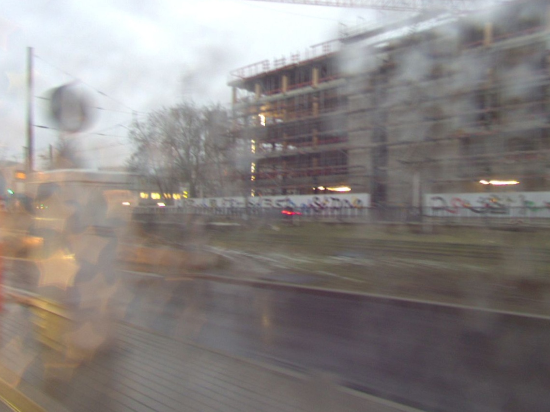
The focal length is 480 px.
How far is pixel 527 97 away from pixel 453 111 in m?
6.62

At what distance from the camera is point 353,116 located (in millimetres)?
53013

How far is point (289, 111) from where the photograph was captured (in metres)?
60.3

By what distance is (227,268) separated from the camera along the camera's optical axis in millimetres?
12996

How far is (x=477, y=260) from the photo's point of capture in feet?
45.6

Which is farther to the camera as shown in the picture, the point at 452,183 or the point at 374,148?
the point at 374,148

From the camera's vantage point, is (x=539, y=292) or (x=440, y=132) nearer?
(x=539, y=292)

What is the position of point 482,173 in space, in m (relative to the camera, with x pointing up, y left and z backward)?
(2.95, -19.45, -43.98)

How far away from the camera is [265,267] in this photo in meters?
13.2

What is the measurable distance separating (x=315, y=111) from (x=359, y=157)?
359 inches

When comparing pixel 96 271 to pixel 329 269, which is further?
pixel 96 271

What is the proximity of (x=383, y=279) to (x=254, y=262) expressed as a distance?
196 inches

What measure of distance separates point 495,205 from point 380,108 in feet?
65.1

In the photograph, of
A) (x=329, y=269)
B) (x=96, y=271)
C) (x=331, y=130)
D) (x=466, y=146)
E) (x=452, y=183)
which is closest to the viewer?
(x=329, y=269)

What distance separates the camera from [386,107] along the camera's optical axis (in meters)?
56.1

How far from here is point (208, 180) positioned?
134 ft

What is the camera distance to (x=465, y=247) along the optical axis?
2011 cm

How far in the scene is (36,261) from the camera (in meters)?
20.5

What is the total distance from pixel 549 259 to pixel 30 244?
20066mm

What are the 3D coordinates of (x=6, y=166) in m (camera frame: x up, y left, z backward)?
(2.38, 16.50, -30.78)

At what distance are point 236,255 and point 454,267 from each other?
7.47 m

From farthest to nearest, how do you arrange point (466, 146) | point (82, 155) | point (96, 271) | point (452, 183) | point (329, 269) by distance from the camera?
point (466, 146)
point (452, 183)
point (82, 155)
point (96, 271)
point (329, 269)

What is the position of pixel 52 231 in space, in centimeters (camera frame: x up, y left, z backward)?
(-104, 914, -2048)
